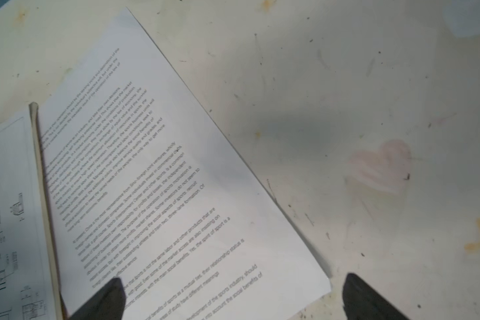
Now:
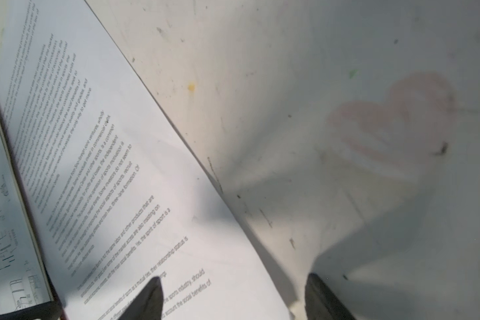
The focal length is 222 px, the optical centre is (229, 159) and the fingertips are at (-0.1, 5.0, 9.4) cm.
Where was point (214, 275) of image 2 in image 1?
[265, 268]
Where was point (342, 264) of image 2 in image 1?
[360, 246]
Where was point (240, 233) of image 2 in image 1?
[291, 231]
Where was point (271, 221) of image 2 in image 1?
[313, 221]
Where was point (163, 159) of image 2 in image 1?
[228, 179]
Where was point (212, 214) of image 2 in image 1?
[268, 219]
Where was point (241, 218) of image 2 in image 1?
[292, 220]
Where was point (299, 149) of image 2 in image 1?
[331, 175]
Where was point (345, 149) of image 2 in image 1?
[359, 175]
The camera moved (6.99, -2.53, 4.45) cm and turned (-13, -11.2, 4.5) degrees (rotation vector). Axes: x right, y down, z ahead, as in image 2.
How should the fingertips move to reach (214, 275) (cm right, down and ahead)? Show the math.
Same point in image 1: (265, 268)
Lens distortion: small
With the camera's turn undone = (265, 268) rotated by (13, 11.2, -4.5) degrees = (313, 210)
Parallax in x = 313 − 214 = 99 px
Pixels from centre = 313 − 229 = 84 px
Depth = (focal length × move right − pixels from centre × move ahead) / parallax = (222 × 6.99 − 84 × 4.45) / 99 = (1551.78 − 373.8) / 99 = 1177.98 / 99 = 11.9 cm
Right of the camera ≈ -0.8 cm
Down from the camera ≈ 5.8 cm
From the fingertips = (right, down, depth) − fingertips = (-0.8, 5.8, 11.9) − (-0.1, 5.0, 9.4) = (-0.7, 0.8, 2.5) cm
Between the fingers? no
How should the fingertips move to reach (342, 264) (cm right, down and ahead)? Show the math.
Same point in image 1: (360, 246)
Lens distortion: small
With the camera's turn undone = (360, 246) rotated by (13, 11.2, -4.5) degrees = (422, 187)
Parallax in x = 422 − 342 = 80 px
Pixels from centre = 422 − 229 = 193 px
Depth = (focal length × move right − pixels from centre × move ahead) / parallax = (222 × 6.99 − 193 × 4.45) / 80 = (1551.78 − 858.85) / 80 = 692.93 / 80 = 8.7 cm
Right of the camera ≈ 4.4 cm
Down from the camera ≈ 3.8 cm
From the fingertips = (right, down, depth) − fingertips = (4.4, 3.8, 8.7) − (-0.1, 5.0, 9.4) = (4.5, -1.2, -0.7) cm
Between the fingers? maybe
